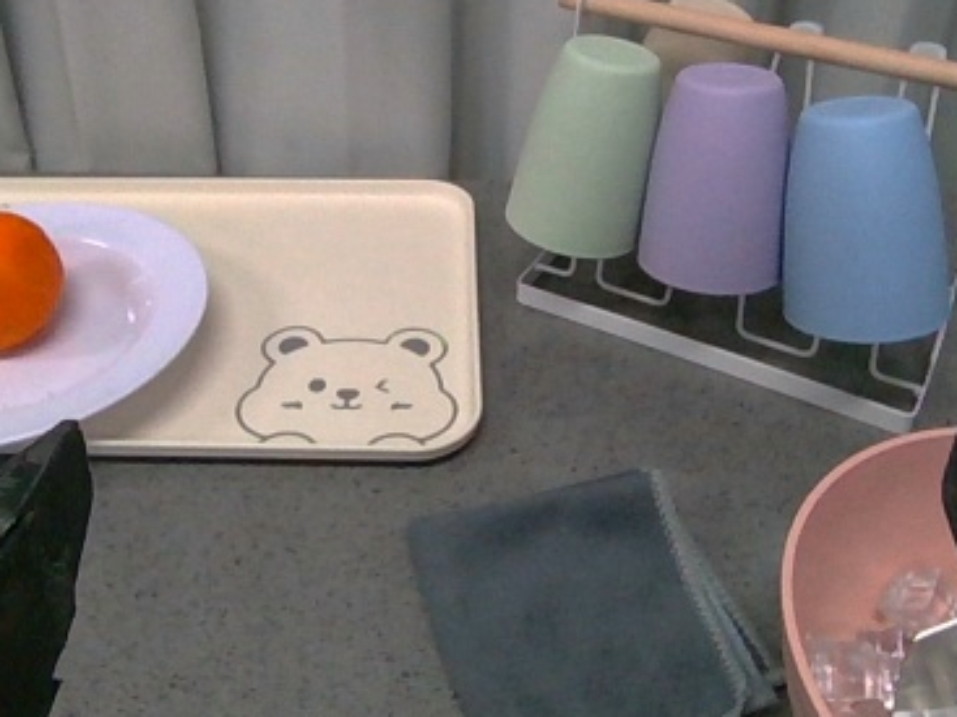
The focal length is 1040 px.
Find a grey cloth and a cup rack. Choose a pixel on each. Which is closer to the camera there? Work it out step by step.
Grey cloth: pixel (593, 619), depth ≈ 42.8 cm
Cup rack: pixel (723, 355), depth ≈ 57.8 cm
Compare the depths: 42.8 < 57.8
Closer: grey cloth
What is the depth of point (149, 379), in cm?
57.7
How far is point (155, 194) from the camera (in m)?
0.763
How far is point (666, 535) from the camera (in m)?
0.460
